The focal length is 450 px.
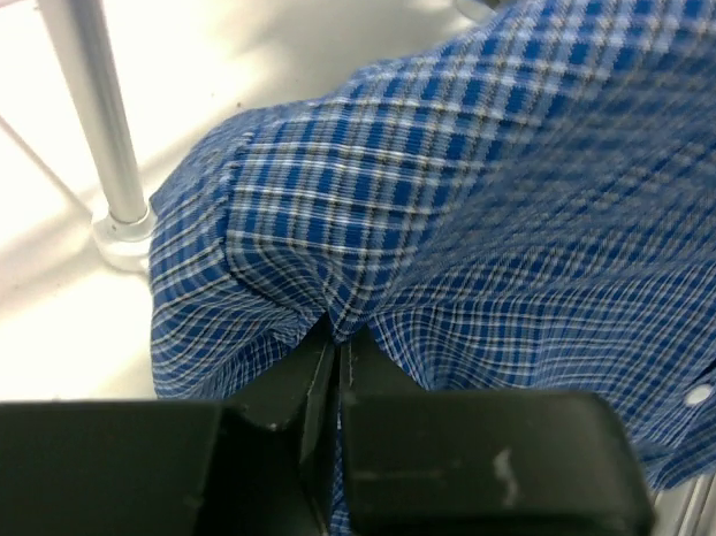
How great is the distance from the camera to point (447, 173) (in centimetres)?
8.7

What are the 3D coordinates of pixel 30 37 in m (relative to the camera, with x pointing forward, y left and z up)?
(0.404, 0.302, 0.212)

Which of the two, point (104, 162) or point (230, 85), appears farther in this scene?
point (230, 85)

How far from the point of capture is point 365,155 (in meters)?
0.088

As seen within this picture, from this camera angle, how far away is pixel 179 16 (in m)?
0.459

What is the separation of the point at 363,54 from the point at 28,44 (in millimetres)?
326

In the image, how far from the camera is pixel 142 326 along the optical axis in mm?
330

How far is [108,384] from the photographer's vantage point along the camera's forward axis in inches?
12.14

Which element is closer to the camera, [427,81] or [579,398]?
[579,398]

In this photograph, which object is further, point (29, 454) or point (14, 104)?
point (14, 104)

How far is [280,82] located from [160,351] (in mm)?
398

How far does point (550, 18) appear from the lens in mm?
80

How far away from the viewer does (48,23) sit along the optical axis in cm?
17.6

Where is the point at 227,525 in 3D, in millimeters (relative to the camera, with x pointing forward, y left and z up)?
(42, 12, -24)

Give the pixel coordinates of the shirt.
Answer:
(471,197)

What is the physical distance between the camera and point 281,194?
0.093 meters

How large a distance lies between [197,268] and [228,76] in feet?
1.316

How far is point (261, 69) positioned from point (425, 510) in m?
0.496
